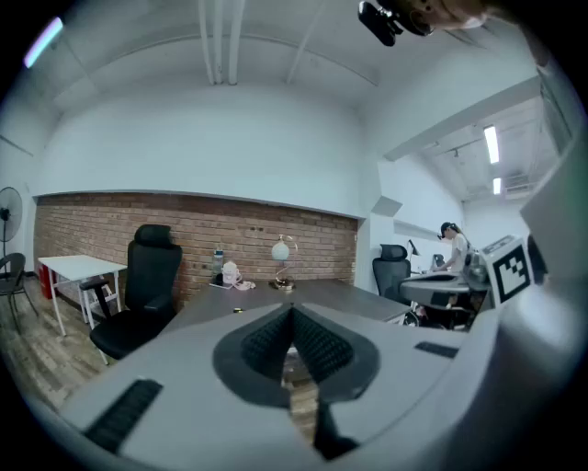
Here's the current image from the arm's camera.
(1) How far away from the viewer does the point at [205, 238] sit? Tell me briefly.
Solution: 1.028 m from the camera.
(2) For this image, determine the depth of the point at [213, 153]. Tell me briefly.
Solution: About 0.947 m.
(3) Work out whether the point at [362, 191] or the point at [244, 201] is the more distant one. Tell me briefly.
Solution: The point at [362, 191], I'd say.
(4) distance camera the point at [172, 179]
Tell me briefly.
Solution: Its depth is about 0.840 m.
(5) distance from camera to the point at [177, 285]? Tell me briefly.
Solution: Its depth is about 0.923 m.
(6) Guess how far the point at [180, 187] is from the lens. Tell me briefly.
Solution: The depth is 0.862 m.
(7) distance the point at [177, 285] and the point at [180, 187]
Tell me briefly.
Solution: My estimate is 0.799 m.
